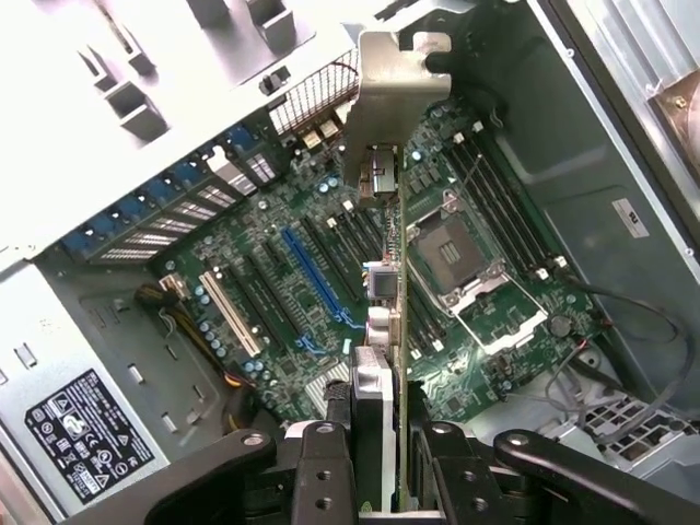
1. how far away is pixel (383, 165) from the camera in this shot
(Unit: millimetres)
Around 136 mm.
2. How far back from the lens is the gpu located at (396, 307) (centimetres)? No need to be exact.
Close to 14 cm.
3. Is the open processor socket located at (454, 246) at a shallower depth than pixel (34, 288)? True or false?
False.
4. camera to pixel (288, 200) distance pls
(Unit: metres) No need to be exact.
It's 0.39 m away.
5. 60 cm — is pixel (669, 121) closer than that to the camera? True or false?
True.
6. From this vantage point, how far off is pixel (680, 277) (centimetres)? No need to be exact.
Pixel (680, 277) sits about 27 cm away.
